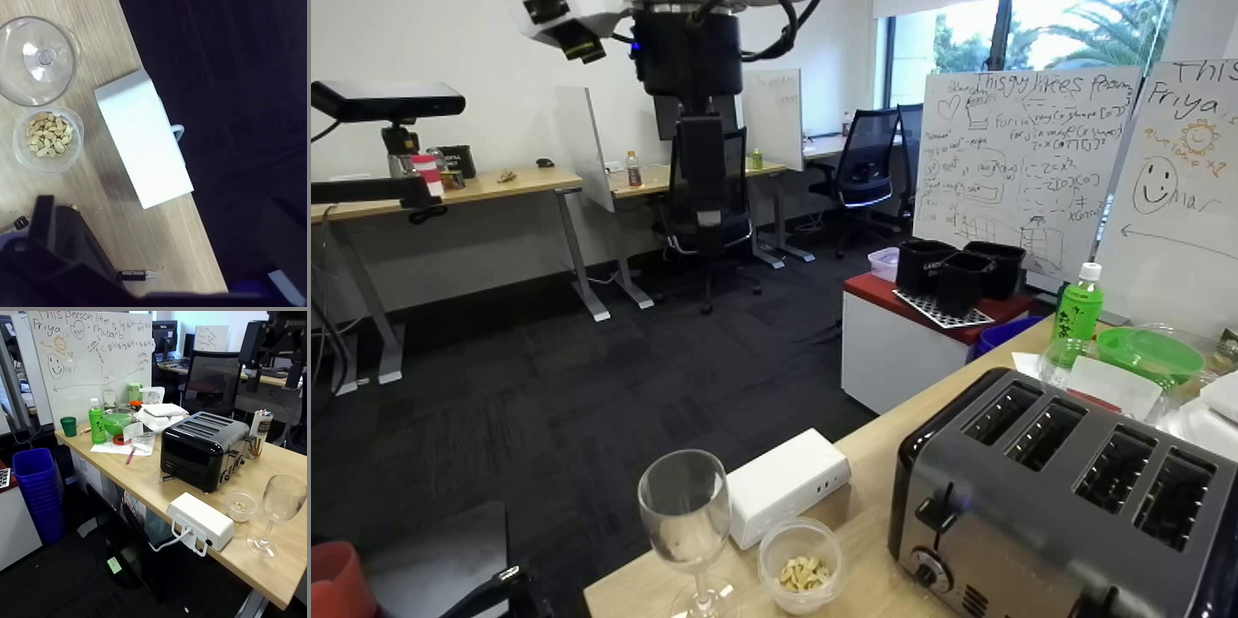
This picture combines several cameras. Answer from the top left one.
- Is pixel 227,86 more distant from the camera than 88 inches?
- no
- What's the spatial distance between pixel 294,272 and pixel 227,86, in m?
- That's roughly 1.386 metres.
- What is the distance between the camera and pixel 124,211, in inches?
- 24.1 inches.
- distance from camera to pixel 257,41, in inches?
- It's 57.0 inches away.
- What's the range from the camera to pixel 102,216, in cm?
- 61.0 centimetres.
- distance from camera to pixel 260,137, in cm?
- Around 156.8 centimetres.
